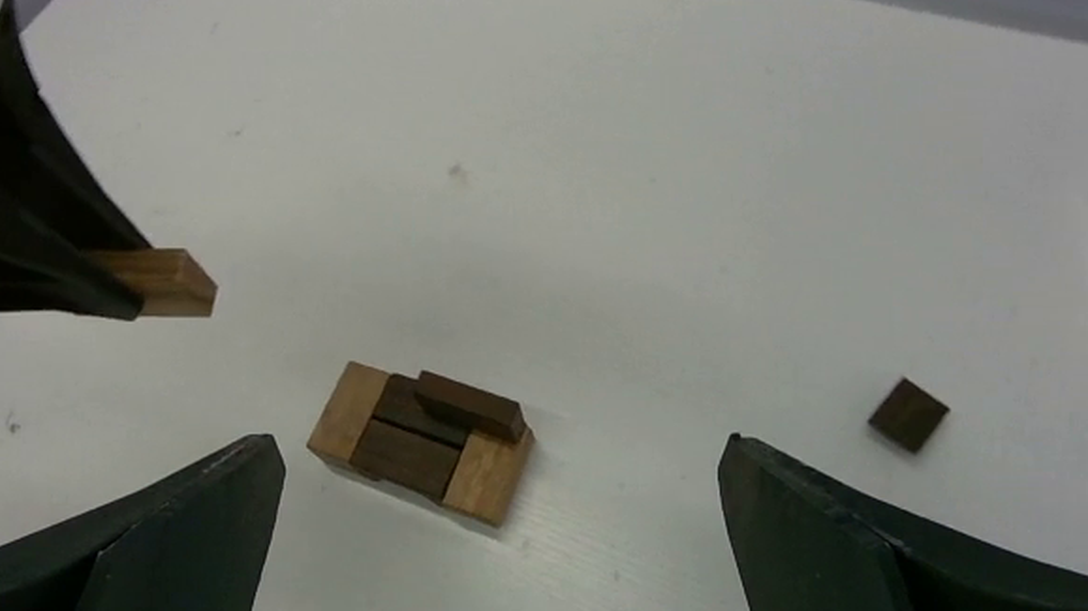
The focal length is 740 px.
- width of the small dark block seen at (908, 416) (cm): 2.9
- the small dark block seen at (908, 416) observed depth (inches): 15.8
